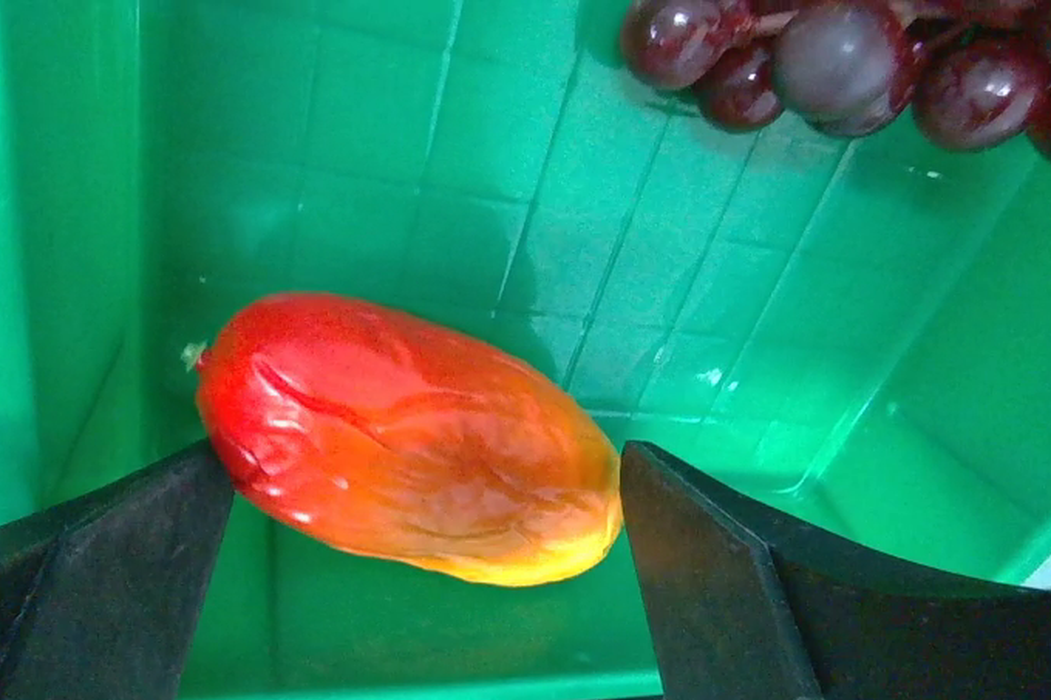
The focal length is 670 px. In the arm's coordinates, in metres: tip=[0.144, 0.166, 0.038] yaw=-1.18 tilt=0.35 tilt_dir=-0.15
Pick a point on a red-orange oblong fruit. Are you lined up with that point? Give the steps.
Red-orange oblong fruit: pixel (397, 436)
Spot straight below the gripper: (426, 451)
Offset right in the picture: about -0.007 m
Offset up in the picture: about 0.019 m
Picture right, in the arm's axes = (cos(yaw), sin(yaw)) = (cos(-1.18), sin(-1.18)) = (0.381, -0.925)
Picture up, in the arm's axes = (-sin(yaw), cos(yaw)) = (0.925, 0.381)
Move = offset right * picture right + offset up * picture up = -0.007 * (0.381, -0.925) + 0.019 * (0.925, 0.381) = (0.015, 0.014) m
Target = tip + move = (0.144, 0.166) + (0.015, 0.014) = (0.159, 0.180) m
Distance to move = sqrt(0.015^2 + 0.014^2) = 0.021 m
Lined up (within 0.02 m)? 0.021 >= 0.02, so no
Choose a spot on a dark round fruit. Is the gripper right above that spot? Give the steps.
Dark round fruit: pixel (979, 91)
Spot straight below the gripper: (426, 451)
Offset right in the picture: about 0.098 m
Offset up in the picture: about 0.074 m
Picture right, in the arm's axes = (cos(yaw), sin(yaw)) = (cos(-1.18), sin(-1.18)) = (0.381, -0.925)
Picture up, in the arm's axes = (-sin(yaw), cos(yaw)) = (0.925, 0.381)
Move = offset right * picture right + offset up * picture up = 0.098 * (0.381, -0.925) + 0.074 * (0.925, 0.381) = (0.106, -0.062) m
Target = tip + move = (0.144, 0.166) + (0.106, -0.062) = (0.250, 0.104) m
Distance to move = sqrt(0.106^2 + (-0.062)^2) = 0.123 m
Lined up (within 0.02 m)? 0.123 >= 0.02, so no
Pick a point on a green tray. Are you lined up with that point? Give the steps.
Green tray: pixel (798, 297)
Spot straight below the gripper: (426, 451)
Offset right in the picture: about 0.109 m
Offset up in the picture: about 0.012 m
Picture right, in the arm's axes = (cos(yaw), sin(yaw)) = (cos(-1.18), sin(-1.18)) = (0.381, -0.925)
Picture up, in the arm's axes = (-sin(yaw), cos(yaw)) = (0.925, 0.381)
Move = offset right * picture right + offset up * picture up = 0.109 * (0.381, -0.925) + 0.012 * (0.925, 0.381) = (0.053, -0.096) m
Target = tip + move = (0.144, 0.166) + (0.053, -0.096) = (0.197, 0.070) m
Distance to move = sqrt(0.053^2 + (-0.096)^2) = 0.110 m
Lined up (within 0.02 m)? 0.110 >= 0.02, so no
